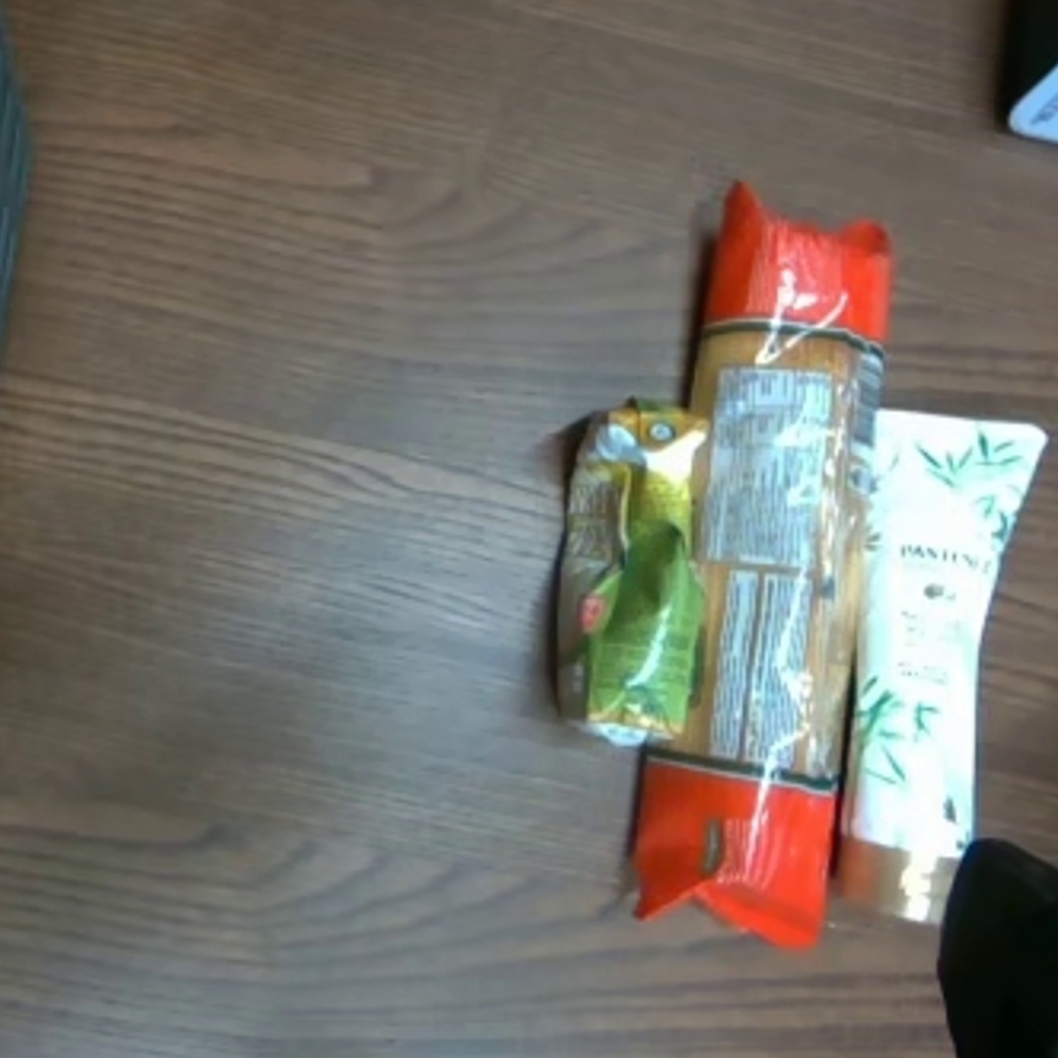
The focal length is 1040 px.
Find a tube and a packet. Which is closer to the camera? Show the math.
Tube: at (951, 463), depth ≈ 44.1 cm
Packet: at (626, 559), depth ≈ 39.7 cm
Depths: 39.7 < 44.1
Closer: packet
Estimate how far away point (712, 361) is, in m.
0.435
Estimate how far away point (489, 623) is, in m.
0.440
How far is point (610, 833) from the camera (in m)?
0.437
